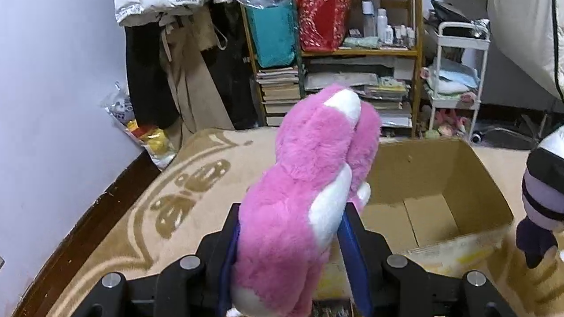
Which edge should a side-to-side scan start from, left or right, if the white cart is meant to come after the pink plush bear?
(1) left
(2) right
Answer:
(1)
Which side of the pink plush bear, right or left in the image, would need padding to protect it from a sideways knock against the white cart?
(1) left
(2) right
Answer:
(2)
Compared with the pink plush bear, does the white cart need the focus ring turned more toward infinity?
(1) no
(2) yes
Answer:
(2)
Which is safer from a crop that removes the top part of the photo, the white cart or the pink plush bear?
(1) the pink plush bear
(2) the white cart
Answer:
(1)
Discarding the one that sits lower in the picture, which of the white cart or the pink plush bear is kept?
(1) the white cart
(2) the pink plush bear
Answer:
(1)
